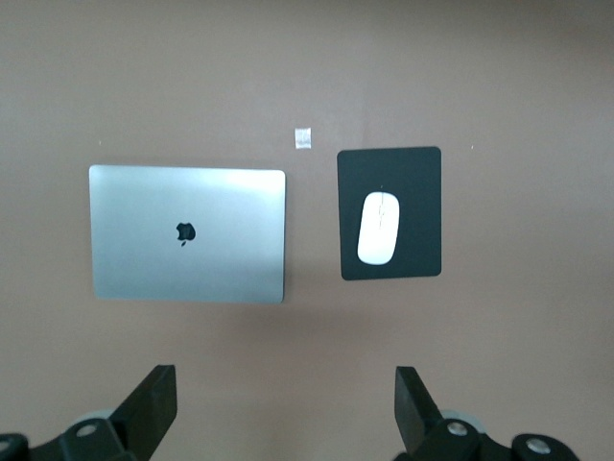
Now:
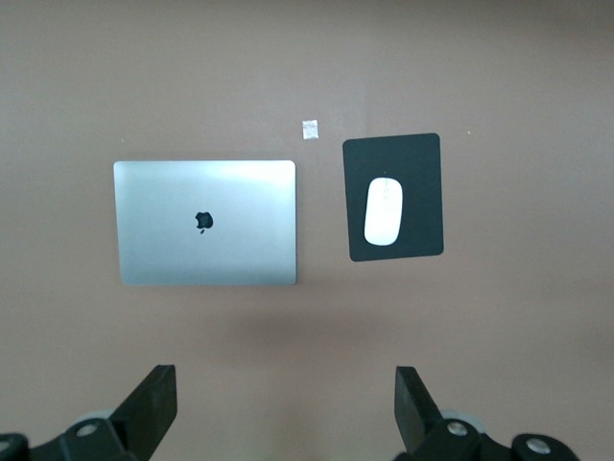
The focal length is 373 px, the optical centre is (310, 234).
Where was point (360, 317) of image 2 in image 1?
[350, 339]
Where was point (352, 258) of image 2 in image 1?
[344, 277]
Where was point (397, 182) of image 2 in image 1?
[394, 198]
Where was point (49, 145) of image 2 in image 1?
[19, 145]
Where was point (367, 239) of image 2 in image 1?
[361, 258]
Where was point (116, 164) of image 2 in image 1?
[92, 168]
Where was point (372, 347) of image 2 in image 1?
[362, 371]
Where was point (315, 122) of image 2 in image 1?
[308, 130]
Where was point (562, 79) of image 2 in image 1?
[573, 94]
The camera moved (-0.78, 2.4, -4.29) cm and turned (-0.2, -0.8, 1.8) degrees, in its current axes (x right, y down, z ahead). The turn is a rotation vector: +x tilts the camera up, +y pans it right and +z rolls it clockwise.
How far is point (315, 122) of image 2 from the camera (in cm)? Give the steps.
In image 1: (308, 130)
Lens distortion: small
Corrected for the turn = (308, 130) rotated by (0.2, 0.8, -1.8) degrees = (310, 129)
Shift in y = 129 − 122 = 7 px, too small to triangulate
Depth by eye ≈ 61.7 cm
